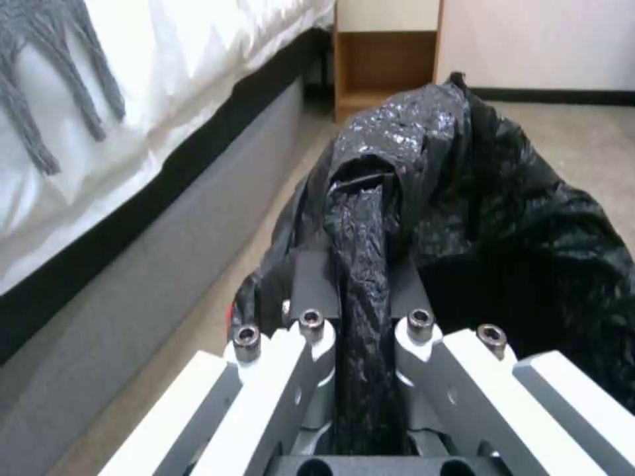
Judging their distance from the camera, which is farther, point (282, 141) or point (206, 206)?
point (282, 141)

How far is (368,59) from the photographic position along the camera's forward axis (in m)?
1.535

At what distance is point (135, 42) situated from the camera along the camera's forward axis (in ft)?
1.339

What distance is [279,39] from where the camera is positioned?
856 millimetres

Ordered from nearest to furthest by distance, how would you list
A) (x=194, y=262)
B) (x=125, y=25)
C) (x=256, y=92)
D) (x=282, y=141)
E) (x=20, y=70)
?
(x=20, y=70), (x=125, y=25), (x=194, y=262), (x=256, y=92), (x=282, y=141)

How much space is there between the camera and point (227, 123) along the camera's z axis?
2.408ft

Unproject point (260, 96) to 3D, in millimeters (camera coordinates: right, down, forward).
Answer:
(-160, -297, 885)

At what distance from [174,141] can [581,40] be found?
158.7 cm

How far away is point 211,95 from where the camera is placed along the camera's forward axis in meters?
0.609

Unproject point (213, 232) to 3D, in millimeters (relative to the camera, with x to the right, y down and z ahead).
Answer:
(-230, -14, 713)

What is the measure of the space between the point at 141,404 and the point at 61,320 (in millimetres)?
172

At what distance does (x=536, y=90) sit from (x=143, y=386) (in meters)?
1.674

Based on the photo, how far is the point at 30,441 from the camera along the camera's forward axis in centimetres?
43.9

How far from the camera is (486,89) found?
4.814ft

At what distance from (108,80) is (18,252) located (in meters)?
0.163

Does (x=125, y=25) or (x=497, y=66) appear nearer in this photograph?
(x=125, y=25)

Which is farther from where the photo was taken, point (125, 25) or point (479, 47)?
point (479, 47)

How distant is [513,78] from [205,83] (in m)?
1.403

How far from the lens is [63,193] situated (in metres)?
0.347

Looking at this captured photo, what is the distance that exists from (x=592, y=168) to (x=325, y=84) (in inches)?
45.35

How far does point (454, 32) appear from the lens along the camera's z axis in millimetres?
1418

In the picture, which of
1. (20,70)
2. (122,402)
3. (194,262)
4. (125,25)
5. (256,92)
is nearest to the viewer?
(20,70)

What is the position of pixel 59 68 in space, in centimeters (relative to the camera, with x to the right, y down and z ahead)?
(-26.3, -13.1, 32.6)
